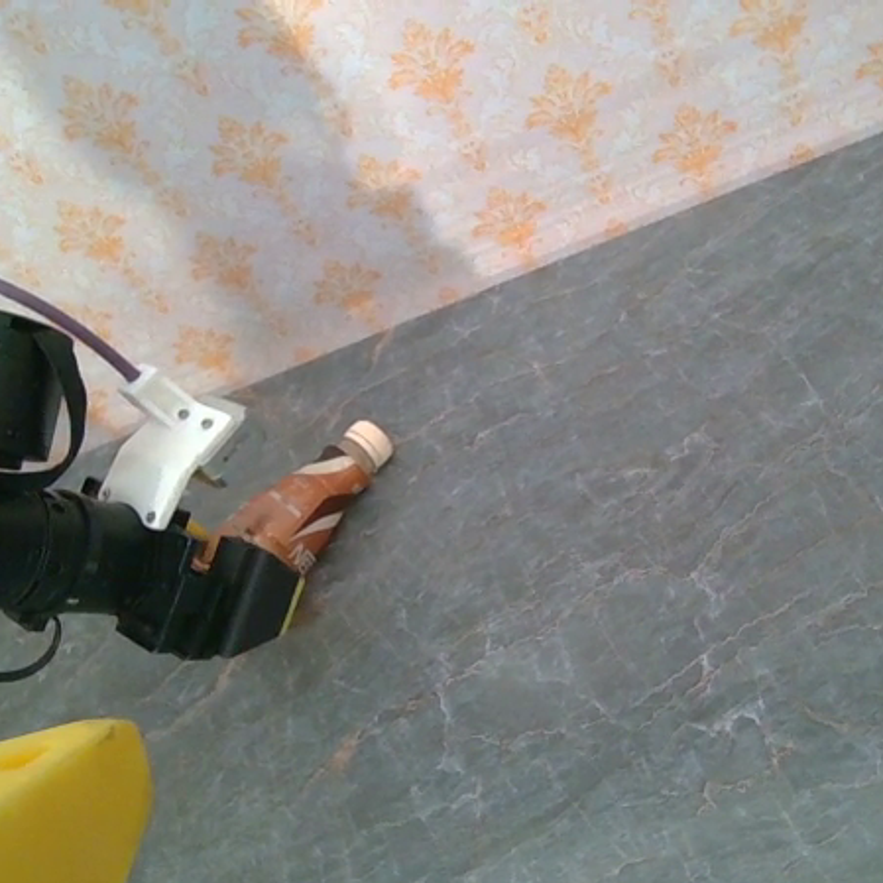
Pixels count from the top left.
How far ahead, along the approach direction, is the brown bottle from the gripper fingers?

13.3 inches

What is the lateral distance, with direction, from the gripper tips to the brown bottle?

5.6 inches to the left

